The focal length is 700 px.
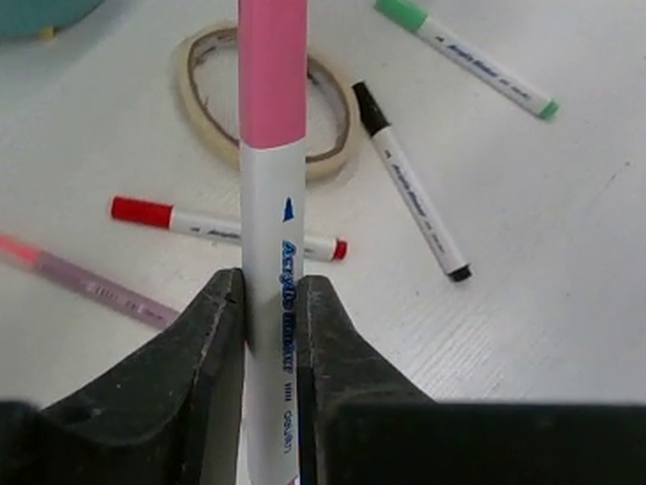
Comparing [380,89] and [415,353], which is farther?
[380,89]

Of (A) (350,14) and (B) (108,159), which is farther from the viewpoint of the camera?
(A) (350,14)

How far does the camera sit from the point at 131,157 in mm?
363

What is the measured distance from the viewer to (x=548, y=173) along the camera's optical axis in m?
0.40

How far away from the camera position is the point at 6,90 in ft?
1.17

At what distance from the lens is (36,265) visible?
13.32 inches

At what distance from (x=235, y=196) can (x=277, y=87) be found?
0.25 meters

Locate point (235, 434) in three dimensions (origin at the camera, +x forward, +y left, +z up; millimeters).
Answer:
(119, 15, -33)

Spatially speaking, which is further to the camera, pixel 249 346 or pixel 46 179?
pixel 46 179

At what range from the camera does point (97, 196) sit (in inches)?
14.00

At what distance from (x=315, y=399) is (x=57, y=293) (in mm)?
292

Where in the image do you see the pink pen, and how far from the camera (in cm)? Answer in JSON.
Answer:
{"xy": [272, 136], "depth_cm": 12.1}

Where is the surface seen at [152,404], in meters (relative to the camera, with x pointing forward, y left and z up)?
(0.079, 0.019, -0.018)

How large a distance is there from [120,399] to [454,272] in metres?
0.31

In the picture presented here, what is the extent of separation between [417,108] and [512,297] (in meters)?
0.12

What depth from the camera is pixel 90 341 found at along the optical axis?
0.34 meters

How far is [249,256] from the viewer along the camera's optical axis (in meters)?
0.13

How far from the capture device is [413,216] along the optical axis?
0.38 metres
